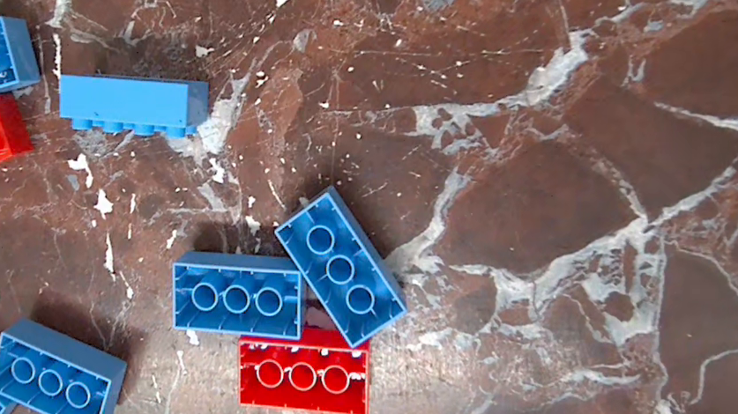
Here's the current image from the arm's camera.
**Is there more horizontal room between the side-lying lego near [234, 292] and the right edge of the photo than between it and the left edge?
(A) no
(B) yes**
B

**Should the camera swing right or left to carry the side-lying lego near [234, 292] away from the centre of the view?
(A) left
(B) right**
B

